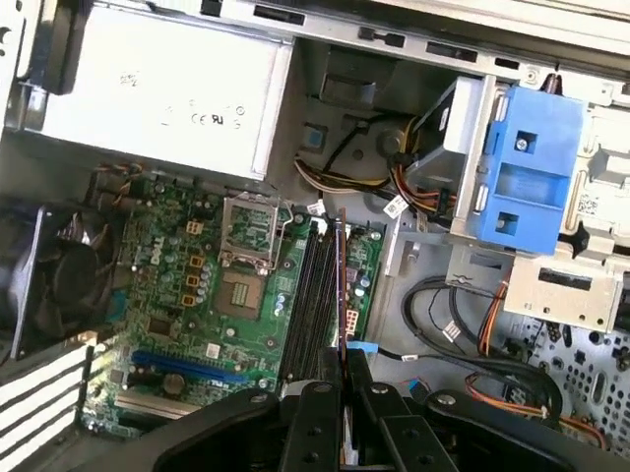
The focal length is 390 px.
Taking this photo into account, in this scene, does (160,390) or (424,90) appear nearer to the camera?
(424,90)

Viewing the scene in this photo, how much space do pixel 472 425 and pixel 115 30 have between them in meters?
0.251

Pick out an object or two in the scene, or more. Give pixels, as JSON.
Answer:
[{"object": "ram", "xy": [342, 285]}]

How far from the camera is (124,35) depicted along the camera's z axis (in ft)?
0.701

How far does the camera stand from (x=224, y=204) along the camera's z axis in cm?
33.5

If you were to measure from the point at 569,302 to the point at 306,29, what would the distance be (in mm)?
204

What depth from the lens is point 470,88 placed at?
0.686 ft

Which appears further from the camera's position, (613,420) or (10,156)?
(613,420)

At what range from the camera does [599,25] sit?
19.1 centimetres

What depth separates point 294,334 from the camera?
1.169ft

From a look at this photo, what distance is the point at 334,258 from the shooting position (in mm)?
353

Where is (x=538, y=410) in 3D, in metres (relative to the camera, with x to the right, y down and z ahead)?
(0.170, 0.130, 0.293)

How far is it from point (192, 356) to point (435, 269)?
24.4 cm

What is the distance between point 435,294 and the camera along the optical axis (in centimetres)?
37.0

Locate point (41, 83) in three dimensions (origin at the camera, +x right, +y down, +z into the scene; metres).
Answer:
(-0.146, -0.084, 0.206)

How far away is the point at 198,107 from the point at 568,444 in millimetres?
213

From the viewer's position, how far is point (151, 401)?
0.356 meters

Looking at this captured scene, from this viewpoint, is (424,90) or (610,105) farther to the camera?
(424,90)
